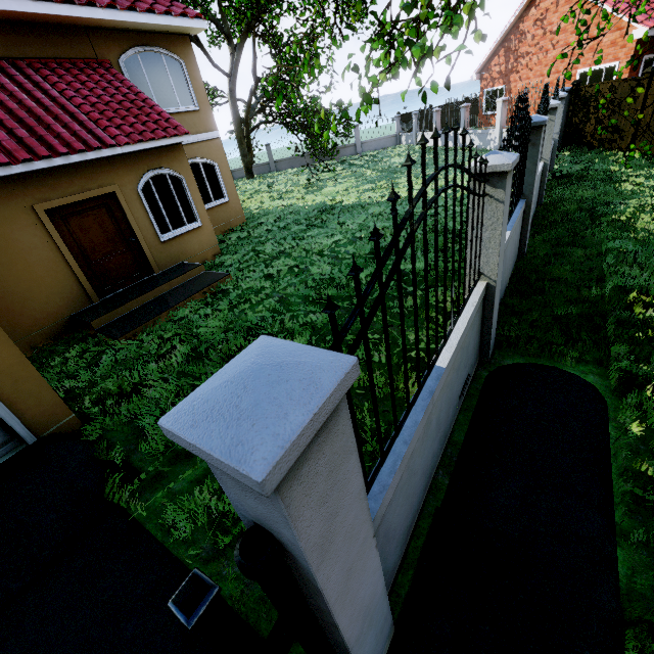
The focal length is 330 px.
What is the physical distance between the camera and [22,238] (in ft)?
21.2

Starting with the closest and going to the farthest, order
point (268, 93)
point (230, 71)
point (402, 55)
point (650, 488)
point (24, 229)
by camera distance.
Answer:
point (650, 488) → point (402, 55) → point (268, 93) → point (24, 229) → point (230, 71)

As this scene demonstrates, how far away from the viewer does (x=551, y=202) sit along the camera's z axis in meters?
9.38

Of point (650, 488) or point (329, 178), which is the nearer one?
point (650, 488)

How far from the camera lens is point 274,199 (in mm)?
17469

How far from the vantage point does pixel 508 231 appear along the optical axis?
17.0 ft

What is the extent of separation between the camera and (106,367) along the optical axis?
5.68 m

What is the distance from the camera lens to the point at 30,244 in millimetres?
6574

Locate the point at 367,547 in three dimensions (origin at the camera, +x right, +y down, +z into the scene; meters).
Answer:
(0.19, 1.05, 1.56)

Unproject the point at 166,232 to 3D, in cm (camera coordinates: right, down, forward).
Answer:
(-435, -256, 884)

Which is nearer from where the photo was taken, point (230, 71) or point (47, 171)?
point (47, 171)

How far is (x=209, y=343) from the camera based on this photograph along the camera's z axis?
5699 millimetres

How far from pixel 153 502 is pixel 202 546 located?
0.84 m

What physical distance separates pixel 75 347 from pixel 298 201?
1103cm

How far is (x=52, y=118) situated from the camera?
701cm

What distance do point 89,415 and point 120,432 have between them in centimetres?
97

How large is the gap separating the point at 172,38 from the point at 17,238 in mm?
8205

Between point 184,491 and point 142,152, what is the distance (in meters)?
8.11

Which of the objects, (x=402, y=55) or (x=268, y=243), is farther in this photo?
(x=268, y=243)

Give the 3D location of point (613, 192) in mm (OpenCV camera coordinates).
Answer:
(8081, -3788, 9219)

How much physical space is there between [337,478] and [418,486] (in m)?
1.95

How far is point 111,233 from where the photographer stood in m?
7.83

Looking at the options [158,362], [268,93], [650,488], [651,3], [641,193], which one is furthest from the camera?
[651,3]
